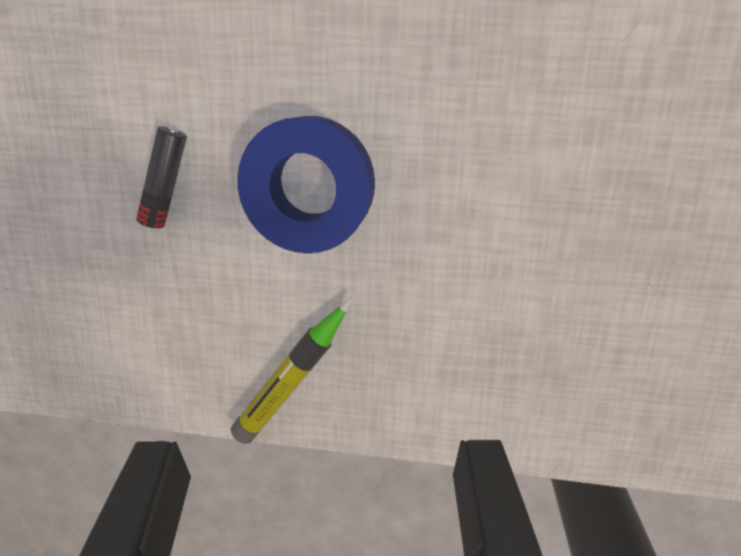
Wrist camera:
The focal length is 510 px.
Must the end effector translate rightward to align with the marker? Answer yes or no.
No.
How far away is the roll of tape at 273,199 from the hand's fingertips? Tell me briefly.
The fingertips are 14.6 cm from the roll of tape.
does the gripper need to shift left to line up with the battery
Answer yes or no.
Yes.
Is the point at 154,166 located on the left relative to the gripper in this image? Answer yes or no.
Yes.
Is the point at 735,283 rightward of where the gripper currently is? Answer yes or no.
Yes.
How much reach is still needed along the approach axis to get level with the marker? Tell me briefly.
10.8 cm.
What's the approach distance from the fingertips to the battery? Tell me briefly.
Something like 15.7 cm.
